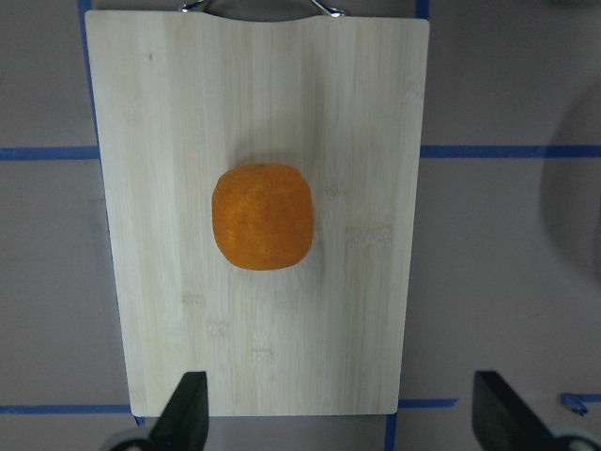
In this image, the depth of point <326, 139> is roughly 329 millimeters.
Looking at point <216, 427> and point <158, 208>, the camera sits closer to point <158, 208>.
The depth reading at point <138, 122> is 321 millimeters.
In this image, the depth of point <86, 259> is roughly 362 millimeters.
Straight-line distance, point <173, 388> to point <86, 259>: 135 millimeters.
